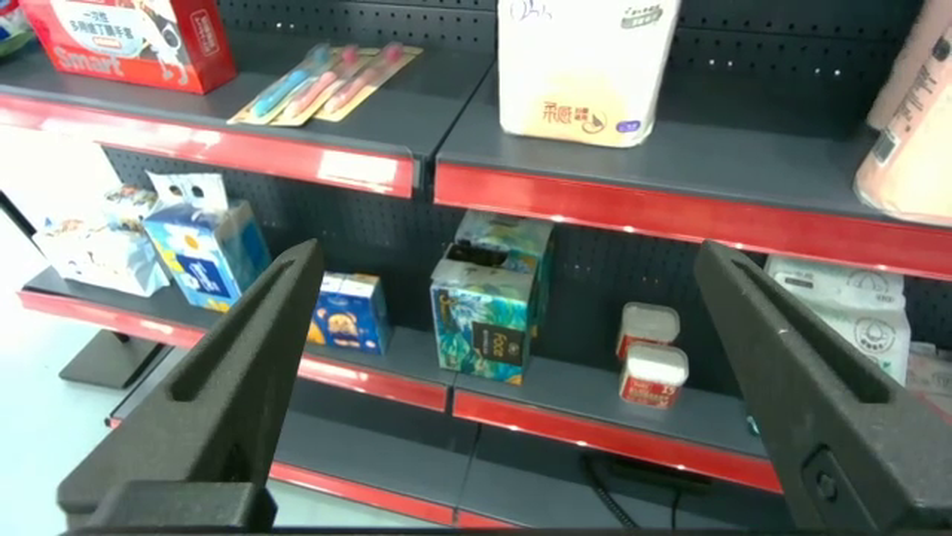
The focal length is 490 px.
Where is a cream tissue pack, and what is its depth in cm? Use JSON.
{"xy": [576, 94], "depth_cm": 46.9}
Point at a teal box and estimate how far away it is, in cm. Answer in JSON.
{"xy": [210, 243], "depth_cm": 71.3}
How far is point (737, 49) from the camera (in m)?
0.600
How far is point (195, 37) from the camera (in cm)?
55.3
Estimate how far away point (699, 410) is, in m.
0.724
